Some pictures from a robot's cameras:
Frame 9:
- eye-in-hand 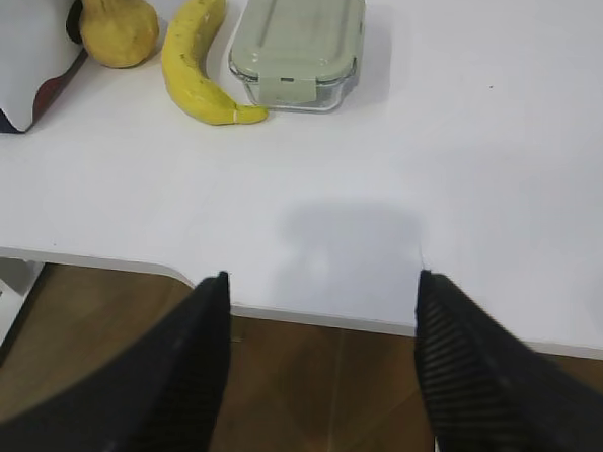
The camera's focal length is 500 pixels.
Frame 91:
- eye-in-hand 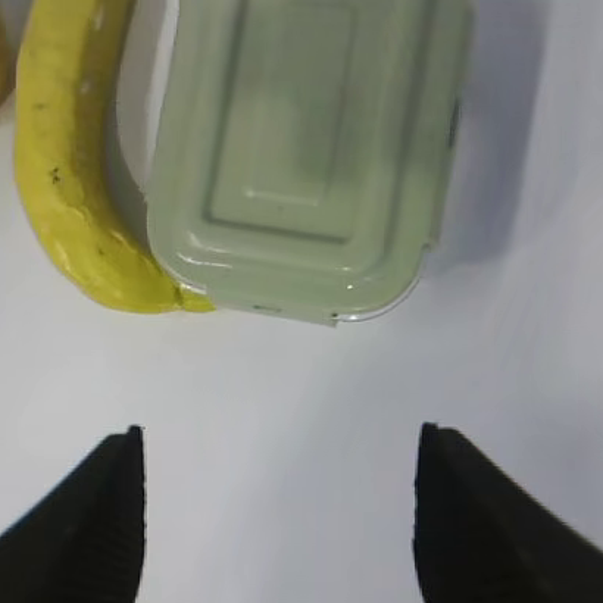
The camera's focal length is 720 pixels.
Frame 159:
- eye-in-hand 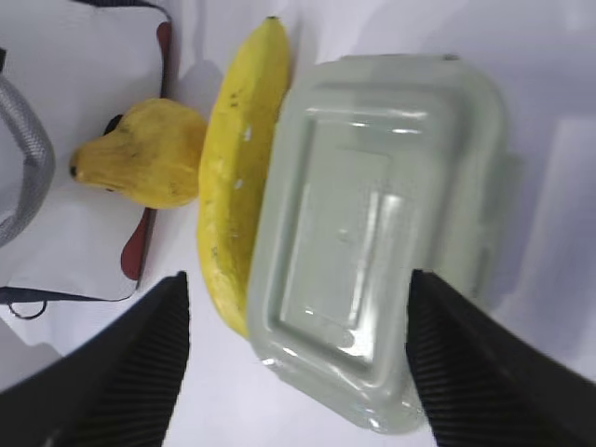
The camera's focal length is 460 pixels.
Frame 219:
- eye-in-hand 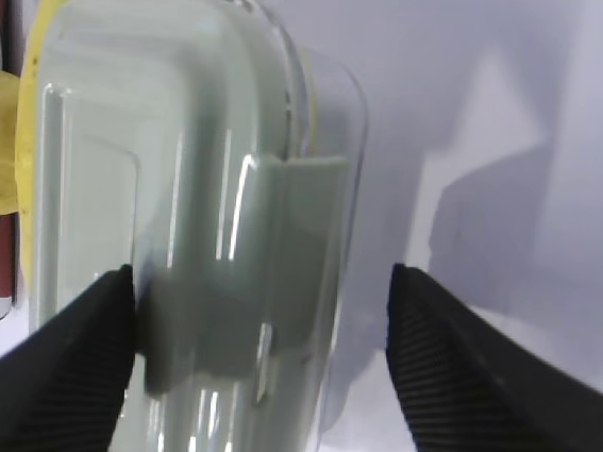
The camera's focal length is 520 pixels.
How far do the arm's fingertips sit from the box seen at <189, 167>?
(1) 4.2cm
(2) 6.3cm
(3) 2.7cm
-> 1
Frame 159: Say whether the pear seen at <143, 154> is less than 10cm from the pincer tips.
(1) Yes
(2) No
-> 2
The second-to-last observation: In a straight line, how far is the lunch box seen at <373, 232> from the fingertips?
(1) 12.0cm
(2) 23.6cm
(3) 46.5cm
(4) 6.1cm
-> 4
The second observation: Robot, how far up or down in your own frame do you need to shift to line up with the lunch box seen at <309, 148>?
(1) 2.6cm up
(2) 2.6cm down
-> 1
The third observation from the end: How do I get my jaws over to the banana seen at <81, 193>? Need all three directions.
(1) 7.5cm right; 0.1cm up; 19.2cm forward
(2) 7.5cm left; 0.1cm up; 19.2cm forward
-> 2
